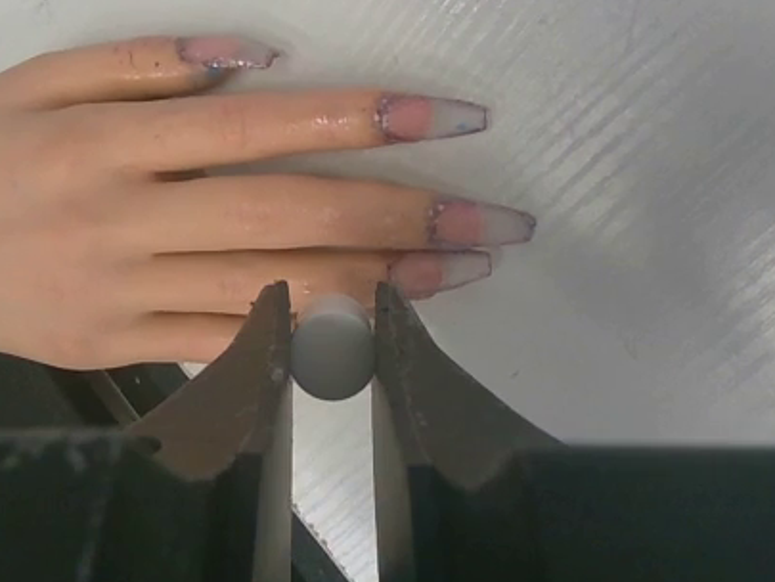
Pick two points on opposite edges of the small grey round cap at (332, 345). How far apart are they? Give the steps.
Actual size ≈ 1.8 cm
Endpoints: (332, 295), (332, 399)
Apparent size = 399 − 295 = 104 px
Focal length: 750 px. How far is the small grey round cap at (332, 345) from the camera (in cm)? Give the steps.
Depth = focal length × actual size / apparent size = 750 × 1.8 / 104 = 13.0 cm
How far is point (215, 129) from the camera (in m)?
0.177
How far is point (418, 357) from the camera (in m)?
0.104
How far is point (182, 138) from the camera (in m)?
0.179
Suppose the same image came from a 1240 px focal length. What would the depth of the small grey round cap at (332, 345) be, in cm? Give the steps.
Depth = focal length × actual size / apparent size = 1240 × 1.8 / 104 = 21.5 cm
